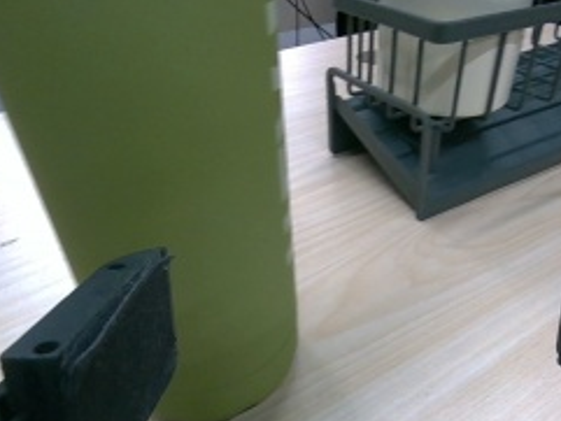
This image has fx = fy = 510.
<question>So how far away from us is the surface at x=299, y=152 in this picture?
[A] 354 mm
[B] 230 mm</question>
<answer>A</answer>
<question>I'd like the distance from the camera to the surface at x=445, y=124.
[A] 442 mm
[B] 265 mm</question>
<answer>B</answer>
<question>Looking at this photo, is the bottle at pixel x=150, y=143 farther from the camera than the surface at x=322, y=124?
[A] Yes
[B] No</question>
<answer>B</answer>
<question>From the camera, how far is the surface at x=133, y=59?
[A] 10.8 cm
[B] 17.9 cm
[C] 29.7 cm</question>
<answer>A</answer>
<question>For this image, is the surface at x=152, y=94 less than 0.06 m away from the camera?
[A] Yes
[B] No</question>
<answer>B</answer>
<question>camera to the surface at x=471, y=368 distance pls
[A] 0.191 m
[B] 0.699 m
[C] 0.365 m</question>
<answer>A</answer>
